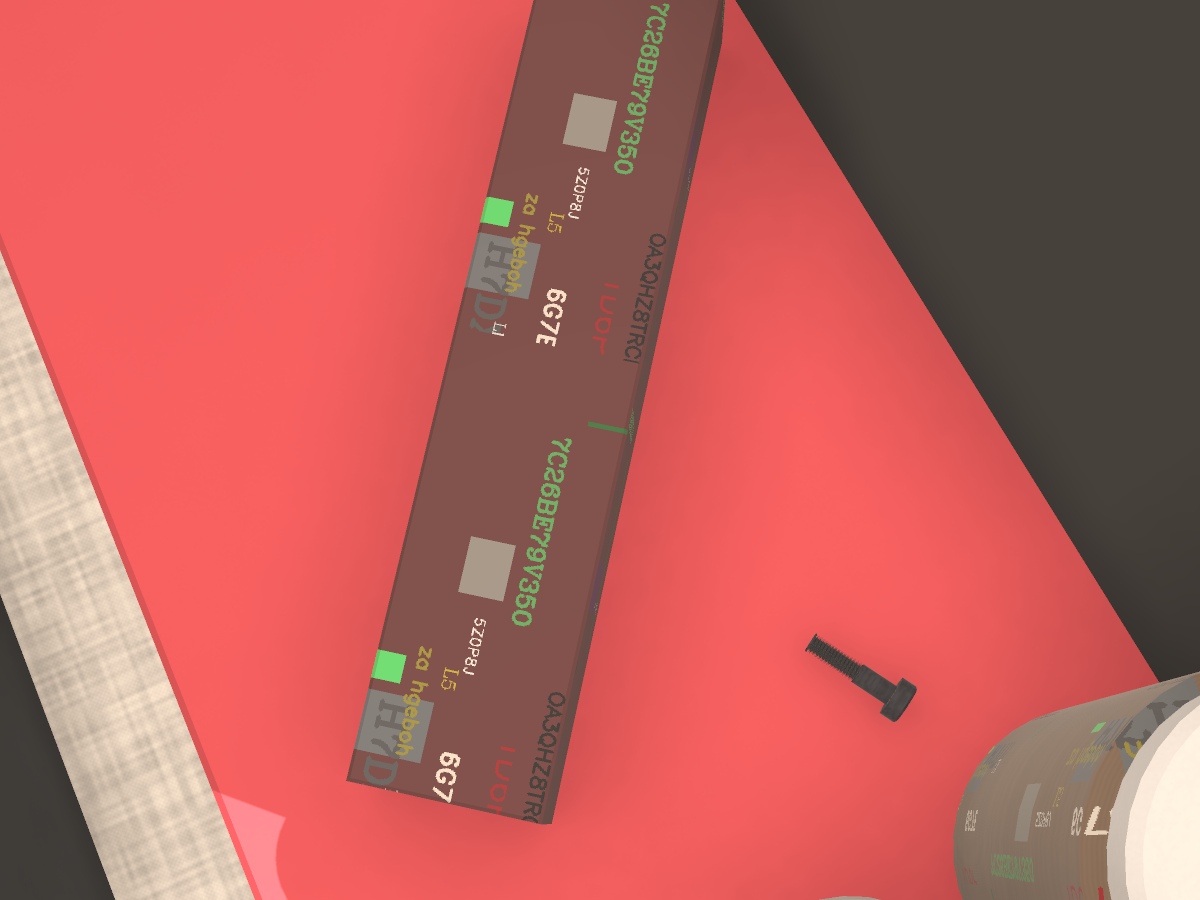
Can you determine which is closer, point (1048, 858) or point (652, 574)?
point (1048, 858)

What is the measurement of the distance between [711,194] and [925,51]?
103 mm

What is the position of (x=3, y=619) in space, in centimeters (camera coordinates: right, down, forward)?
(-33.3, 9.5, 102.0)

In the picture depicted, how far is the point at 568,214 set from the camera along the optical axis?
40.0 cm

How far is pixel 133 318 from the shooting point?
436 mm

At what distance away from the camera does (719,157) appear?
0.439 m

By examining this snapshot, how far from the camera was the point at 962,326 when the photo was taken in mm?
410

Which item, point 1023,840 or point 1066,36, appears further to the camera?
point 1023,840

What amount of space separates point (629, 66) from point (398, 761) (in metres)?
0.160

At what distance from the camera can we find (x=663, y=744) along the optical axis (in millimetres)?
412

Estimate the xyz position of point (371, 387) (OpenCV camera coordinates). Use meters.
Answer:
(-0.054, -0.015, 0.430)

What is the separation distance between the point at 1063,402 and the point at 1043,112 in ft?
0.278

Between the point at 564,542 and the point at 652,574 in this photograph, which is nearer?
the point at 564,542

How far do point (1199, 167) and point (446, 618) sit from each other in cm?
18.6

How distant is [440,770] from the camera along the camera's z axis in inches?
14.84

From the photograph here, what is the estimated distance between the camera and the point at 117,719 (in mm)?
1018

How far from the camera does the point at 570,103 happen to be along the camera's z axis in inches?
15.94
